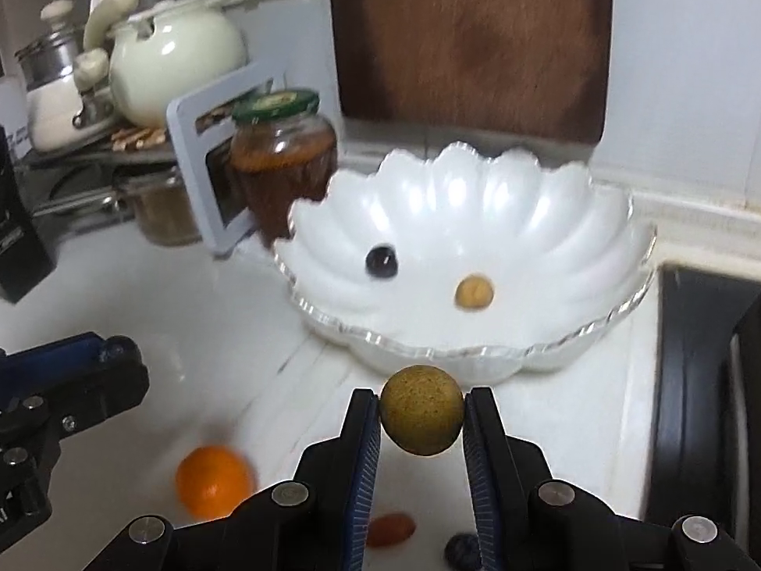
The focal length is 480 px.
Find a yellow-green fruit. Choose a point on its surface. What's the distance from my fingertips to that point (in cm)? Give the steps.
Where the fingertips would meet: at (424, 404), depth: about 12.9 cm
Yellow-green fruit: at (420, 399), depth: about 11.4 cm
Forward = object depth - fingertip depth = 11.4 - 12.9 = -1.5 cm
Right of the fingertips: about -0.1 cm
Down from the fingertips: about -0.6 cm
Straight-line distance = sqrt(forward^2 + right^2 + down^2) = sqrt((-1.5)^2 + (-0.1)^2 + (-0.6)^2) = 1.6 cm
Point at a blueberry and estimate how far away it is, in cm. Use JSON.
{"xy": [463, 554], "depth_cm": 20.7}
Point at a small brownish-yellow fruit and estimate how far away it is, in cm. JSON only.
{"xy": [476, 294], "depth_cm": 35.2}
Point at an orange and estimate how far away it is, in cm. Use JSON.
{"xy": [211, 480], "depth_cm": 22.4}
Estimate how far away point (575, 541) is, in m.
0.061
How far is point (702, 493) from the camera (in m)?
0.220
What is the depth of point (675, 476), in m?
0.234
